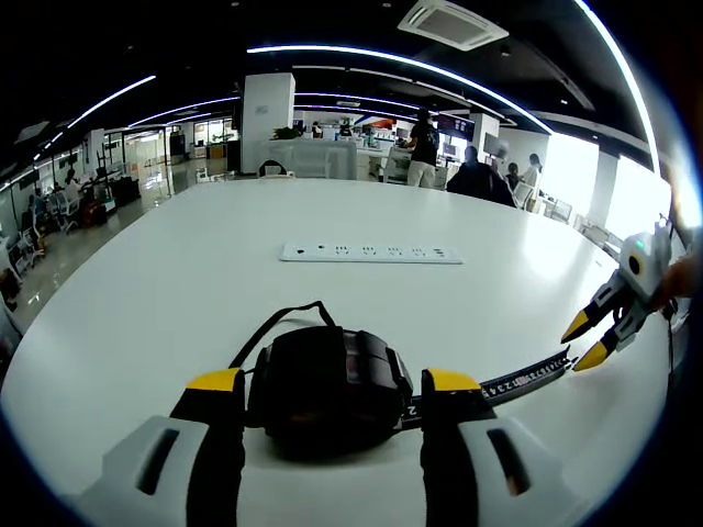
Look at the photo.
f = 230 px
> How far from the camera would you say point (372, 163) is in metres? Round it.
3.4
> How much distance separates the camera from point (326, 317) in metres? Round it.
0.2
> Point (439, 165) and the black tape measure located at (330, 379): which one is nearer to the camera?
black tape measure located at (330, 379)
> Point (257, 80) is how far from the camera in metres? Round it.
3.6
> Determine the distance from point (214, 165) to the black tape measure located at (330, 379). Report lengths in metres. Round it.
5.9
